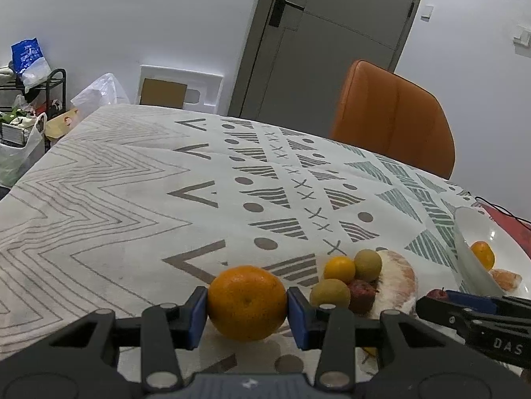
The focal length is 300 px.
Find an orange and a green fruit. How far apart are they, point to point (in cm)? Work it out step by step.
Orange: at (246, 297), depth ≈ 13.2 cm
Green fruit: at (367, 260), depth ≈ 22.0 cm
Gap in the image plane ≈ 9.5 cm
Depth gap = 22.0 - 13.2 = 8.8 cm
Distance = √(gap in the image plane² + depth gap²) = √(9.5² + 8.8²) = 12.9 cm
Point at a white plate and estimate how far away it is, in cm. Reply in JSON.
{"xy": [473, 226], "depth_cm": 33.0}
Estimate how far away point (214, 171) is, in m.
0.292
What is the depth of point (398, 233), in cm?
29.1
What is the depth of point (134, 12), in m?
1.161
